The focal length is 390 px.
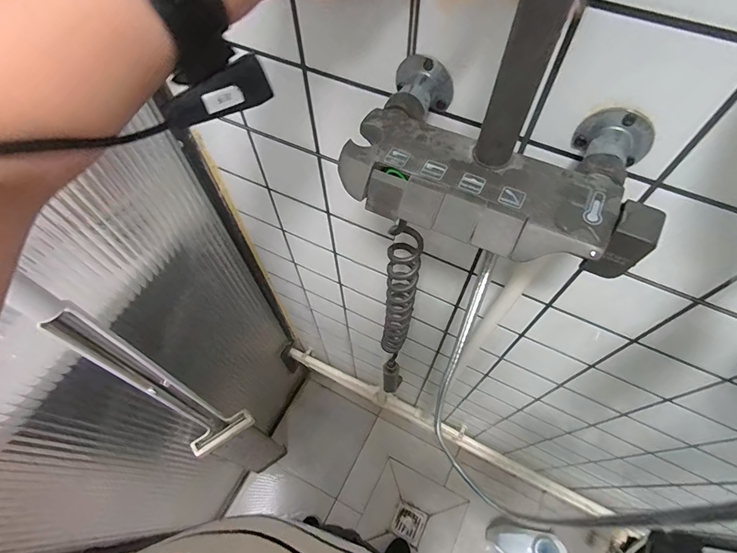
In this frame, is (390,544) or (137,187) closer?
(137,187)

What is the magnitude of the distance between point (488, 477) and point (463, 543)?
20.0cm

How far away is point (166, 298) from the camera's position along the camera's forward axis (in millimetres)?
629

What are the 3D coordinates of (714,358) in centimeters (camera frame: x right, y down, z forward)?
(35.7, 8.5, 39.1)

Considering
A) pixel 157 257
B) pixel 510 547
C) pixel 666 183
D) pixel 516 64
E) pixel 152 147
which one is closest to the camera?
pixel 516 64

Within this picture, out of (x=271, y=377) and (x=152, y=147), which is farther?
(x=271, y=377)

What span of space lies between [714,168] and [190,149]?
567 mm

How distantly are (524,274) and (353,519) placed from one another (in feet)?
3.532

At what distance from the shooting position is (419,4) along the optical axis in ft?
0.888

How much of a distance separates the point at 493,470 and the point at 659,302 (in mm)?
1004

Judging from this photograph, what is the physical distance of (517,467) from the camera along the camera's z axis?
3.212 feet

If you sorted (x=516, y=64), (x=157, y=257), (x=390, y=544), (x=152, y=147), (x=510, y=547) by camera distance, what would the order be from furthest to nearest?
(x=390, y=544) → (x=510, y=547) → (x=157, y=257) → (x=152, y=147) → (x=516, y=64)

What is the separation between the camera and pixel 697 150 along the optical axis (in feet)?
0.836

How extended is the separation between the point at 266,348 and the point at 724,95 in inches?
38.27

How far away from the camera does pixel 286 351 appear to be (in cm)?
111.0

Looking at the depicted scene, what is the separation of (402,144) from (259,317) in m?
0.741

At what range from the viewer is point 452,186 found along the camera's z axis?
248 mm

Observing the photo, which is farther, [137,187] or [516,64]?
[137,187]

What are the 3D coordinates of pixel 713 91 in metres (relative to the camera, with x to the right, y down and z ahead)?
(0.201, -0.107, 0.229)

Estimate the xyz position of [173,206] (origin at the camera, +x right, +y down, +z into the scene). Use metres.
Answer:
(-0.305, -0.107, 0.618)

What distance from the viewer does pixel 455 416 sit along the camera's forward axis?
3.502 ft

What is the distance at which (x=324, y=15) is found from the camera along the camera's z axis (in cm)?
31.6

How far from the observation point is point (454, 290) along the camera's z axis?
21.77 inches
